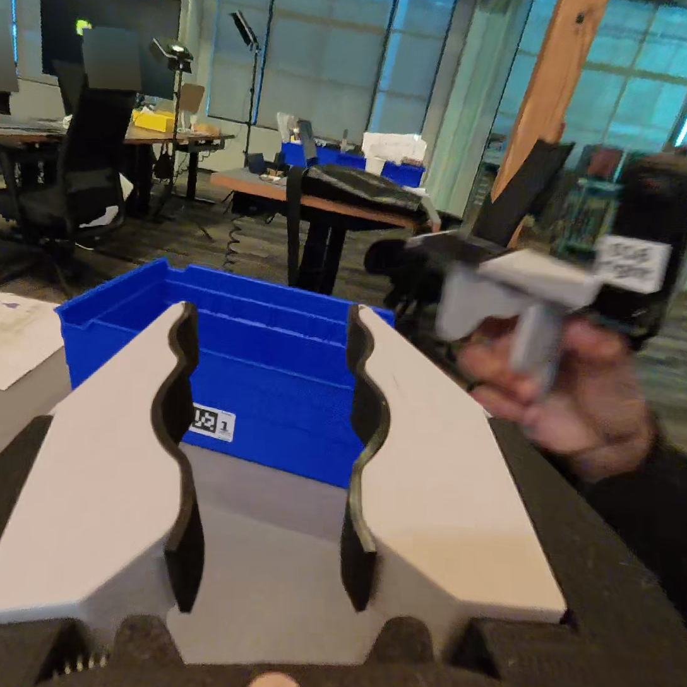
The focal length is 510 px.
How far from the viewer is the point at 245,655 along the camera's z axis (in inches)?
11.05

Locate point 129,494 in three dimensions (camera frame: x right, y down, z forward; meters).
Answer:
(-0.033, 0.023, 0.073)

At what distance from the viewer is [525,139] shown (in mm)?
2621

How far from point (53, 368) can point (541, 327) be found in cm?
46.3

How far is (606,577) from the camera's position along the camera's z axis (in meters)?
0.070

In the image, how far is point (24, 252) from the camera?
2633 millimetres

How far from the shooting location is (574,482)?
351 millimetres

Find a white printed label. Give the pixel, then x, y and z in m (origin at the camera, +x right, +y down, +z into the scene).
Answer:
[633,263], at (0.173, -0.047, 0.337)

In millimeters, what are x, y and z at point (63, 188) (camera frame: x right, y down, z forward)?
(-1124, -615, 1925)

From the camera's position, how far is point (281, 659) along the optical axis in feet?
0.933

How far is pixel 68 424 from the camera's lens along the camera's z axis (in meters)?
0.085

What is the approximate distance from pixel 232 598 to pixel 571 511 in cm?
28.9

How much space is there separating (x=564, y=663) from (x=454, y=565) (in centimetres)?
1.5

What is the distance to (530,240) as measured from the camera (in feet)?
14.473
